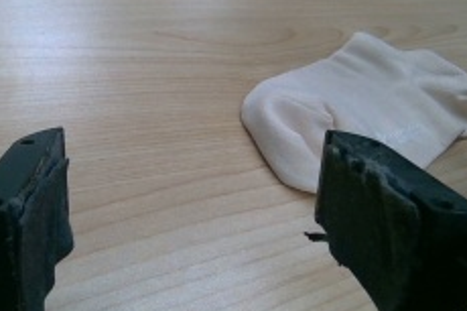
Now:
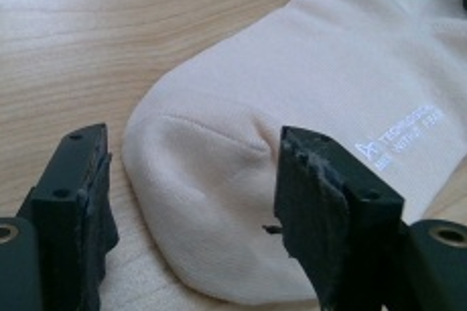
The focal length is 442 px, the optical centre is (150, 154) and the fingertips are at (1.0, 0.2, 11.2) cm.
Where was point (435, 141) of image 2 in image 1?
[423, 142]
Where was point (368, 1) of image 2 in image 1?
[380, 62]
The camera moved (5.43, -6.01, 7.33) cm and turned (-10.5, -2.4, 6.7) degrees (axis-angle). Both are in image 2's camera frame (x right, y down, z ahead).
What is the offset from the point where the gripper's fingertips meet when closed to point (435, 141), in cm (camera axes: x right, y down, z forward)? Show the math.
Same point in image 1: (423, 142)
Lens distortion: small
With the camera's turn undone = (423, 142) rotated by (10.5, 2.4, -6.7) degrees = (449, 23)
Shift in y = 23 - 141 = -118 px
Pixels from centre = 23 - 154 = -131 px
Depth = (focal length · move down - pixels from centre · move ahead) / shift = (442 · (-6.01) - (-131) · 7.33) / (-118) = (-2656.42 - (-960.23)) / (-118) = -1696.19 / (-118) = 14.4 cm
Right of the camera = (x - centre x) · depth / focal length = (435 - 150) · 14.4 / 442 = 9.3 cm
Down from the camera = (y - centre y) · depth / focal length = (141 - 154) · 14.4 / 442 = -0.4 cm
Offset = (right, down, depth) - fingertips = (9.3, -0.4, 14.4) - (1.0, 0.2, 11.2) = (8.3, -0.6, 3.2) cm
Would the fingertips close on that exact spot? no
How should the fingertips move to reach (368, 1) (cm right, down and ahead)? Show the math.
Same point in image 1: (380, 62)
Lens distortion: small
With the camera's turn undone = (380, 62) rotated by (10.5, 2.4, -6.7) degrees = (402, -61)
Shift in y = -61 - 1 = -62 px
Pixels from centre = -61 - 154 = -215 px
Depth = (focal length · move down - pixels from centre · move ahead) / shift = (442 · (-6.01) - (-215) · 7.33) / (-62) = (-2656.42 - (-1575.95)) / (-62) = -1080.47 / (-62) = 17.4 cm
Right of the camera = (x - centre x) · depth / focal length = (368 - 150) · 17.4 / 442 = 8.6 cm
Down from the camera = (y - centre y) · depth / focal length = (1 - 154) · 17.4 / 442 = -6.0 cm
Offset = (right, down, depth) - fingertips = (8.6, -6.0, 17.4) - (1.0, 0.2, 11.2) = (7.6, -6.2, 6.2) cm
Would the fingertips close on that exact spot? no
